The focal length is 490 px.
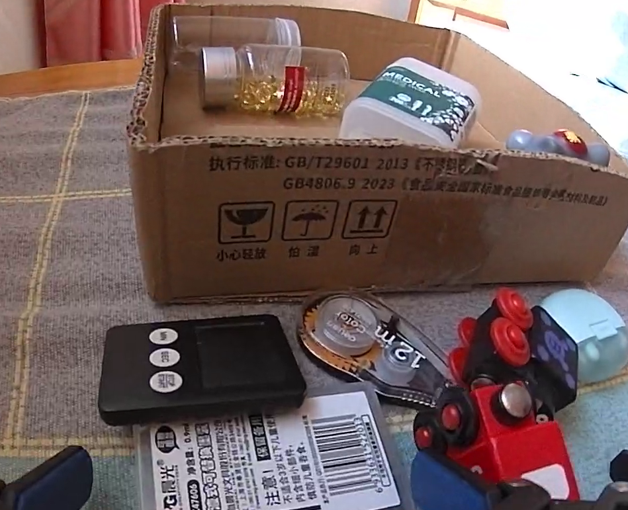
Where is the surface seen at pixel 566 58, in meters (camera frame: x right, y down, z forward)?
(0.753, -0.604, 1.245)

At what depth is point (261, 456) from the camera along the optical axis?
0.147 metres

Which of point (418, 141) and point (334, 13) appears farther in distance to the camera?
point (334, 13)

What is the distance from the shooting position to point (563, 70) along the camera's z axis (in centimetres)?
117.2

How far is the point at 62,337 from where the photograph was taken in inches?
6.97

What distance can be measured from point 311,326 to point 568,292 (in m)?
0.136

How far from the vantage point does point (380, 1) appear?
1397 millimetres

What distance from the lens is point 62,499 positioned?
0.099m

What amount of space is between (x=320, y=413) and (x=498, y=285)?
13.4cm

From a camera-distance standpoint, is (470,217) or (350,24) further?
(350,24)

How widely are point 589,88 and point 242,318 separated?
1302mm

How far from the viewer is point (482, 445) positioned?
0.409ft

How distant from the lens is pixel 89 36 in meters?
0.732

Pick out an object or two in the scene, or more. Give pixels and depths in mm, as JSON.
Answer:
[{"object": "mint earbud case", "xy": [585, 344], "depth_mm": 201}, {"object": "white medical container", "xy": [416, 102], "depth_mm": 260}, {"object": "red toy train", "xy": [495, 439], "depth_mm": 122}, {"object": "cardboard box", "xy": [390, 235], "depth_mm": 200}, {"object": "black timer", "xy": [202, 367], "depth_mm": 164}, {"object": "grey refill case", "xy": [276, 478], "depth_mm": 143}]

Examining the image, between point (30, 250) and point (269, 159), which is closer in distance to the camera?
point (269, 159)

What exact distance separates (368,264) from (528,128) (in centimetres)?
19.6

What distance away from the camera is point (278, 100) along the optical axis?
300mm

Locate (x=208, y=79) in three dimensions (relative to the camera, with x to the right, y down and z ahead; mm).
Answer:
(-60, -108, 279)
